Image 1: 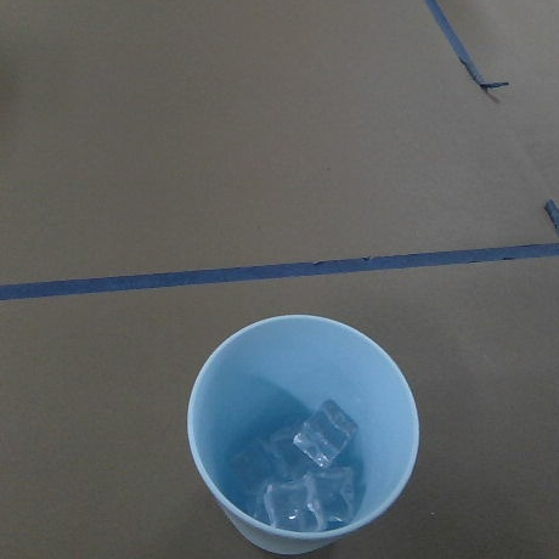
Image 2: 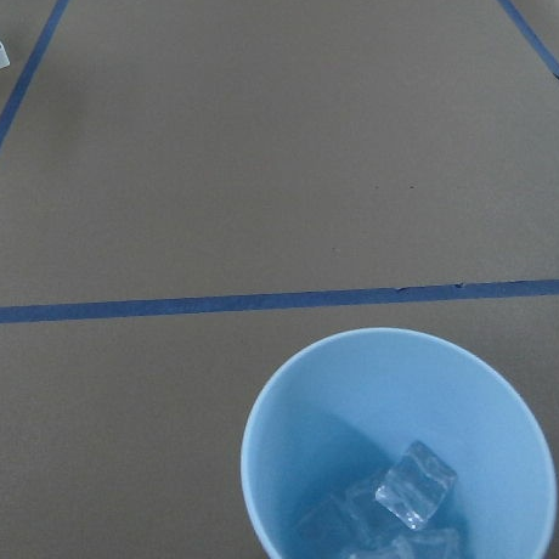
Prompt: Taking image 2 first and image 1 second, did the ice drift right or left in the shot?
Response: Left

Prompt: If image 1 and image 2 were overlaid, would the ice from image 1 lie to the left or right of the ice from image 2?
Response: Left

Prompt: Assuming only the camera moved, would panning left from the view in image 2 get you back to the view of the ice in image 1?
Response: No

